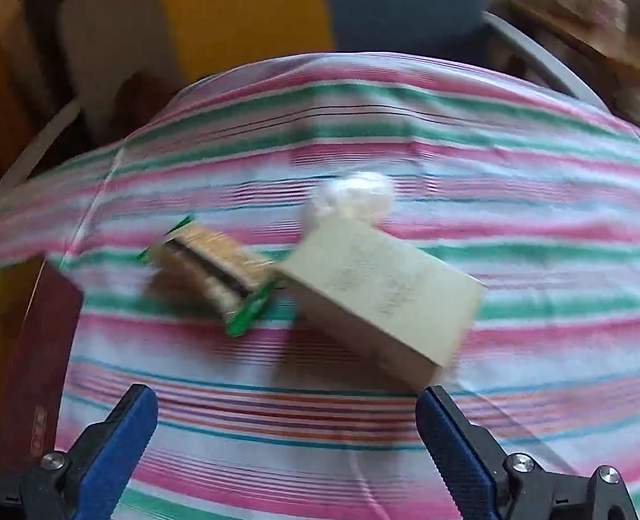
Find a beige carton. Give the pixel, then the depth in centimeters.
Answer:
(379, 290), 17.0 centimeters

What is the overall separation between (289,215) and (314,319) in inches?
4.05

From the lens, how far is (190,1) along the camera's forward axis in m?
0.630

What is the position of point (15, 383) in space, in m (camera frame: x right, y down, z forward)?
(-0.196, 0.077, 0.153)

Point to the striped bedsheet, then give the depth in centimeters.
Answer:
[545, 347], 18.4 centimeters

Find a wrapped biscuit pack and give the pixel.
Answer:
(211, 270)

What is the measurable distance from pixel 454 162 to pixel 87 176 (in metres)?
0.446

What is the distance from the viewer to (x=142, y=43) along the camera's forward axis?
69.9 centimetres

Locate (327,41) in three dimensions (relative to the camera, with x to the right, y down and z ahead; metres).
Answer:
(0.029, -0.509, 0.704)

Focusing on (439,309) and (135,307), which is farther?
(135,307)

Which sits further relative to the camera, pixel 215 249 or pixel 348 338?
pixel 215 249

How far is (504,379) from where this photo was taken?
7.02 inches

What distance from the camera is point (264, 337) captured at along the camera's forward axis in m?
0.218

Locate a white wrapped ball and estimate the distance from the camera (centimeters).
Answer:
[354, 199], 24.1 centimeters

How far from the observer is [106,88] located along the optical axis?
783 mm

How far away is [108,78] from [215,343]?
3.105ft

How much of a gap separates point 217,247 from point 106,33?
35.15 inches

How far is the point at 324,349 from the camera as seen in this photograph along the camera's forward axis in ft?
0.682

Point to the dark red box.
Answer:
[42, 347]

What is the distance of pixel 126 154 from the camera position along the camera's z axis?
39.2 centimetres

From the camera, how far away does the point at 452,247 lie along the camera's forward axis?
9.50 inches
